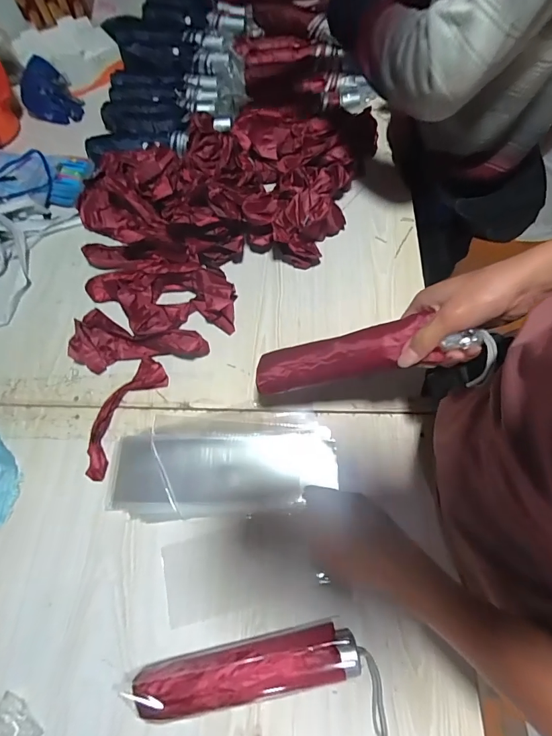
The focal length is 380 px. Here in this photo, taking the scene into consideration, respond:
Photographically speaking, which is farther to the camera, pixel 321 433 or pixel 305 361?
pixel 321 433

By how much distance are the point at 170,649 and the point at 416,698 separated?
0.277 metres

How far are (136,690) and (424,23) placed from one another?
2.559 ft

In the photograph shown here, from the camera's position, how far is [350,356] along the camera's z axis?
42.3 centimetres

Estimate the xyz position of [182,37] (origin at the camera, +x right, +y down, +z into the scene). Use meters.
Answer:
(-0.194, -0.684, 0.795)

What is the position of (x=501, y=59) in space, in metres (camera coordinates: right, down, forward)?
(0.254, -0.347, 0.432)

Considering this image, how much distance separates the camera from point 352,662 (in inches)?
15.95

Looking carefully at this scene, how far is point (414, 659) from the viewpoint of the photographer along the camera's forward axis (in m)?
0.430

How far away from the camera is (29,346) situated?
0.616 metres

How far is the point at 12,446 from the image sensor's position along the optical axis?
0.551 metres

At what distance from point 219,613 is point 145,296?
46.1cm

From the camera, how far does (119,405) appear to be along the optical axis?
0.571 meters

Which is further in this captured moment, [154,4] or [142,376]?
[154,4]

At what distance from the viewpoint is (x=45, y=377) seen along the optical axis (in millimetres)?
596

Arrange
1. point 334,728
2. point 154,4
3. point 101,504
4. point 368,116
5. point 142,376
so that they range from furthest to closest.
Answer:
point 154,4, point 368,116, point 142,376, point 101,504, point 334,728

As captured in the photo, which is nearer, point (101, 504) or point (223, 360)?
point (101, 504)

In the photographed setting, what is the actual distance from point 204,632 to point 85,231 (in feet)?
2.206

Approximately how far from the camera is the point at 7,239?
26.35 inches

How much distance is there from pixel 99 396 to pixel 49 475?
0.125m

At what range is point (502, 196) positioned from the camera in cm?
67.4

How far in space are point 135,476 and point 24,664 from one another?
235 mm

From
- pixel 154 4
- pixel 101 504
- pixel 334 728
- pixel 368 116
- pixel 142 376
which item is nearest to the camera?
pixel 334 728

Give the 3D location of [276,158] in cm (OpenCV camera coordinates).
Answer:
(0.1, -38.3, 70.3)
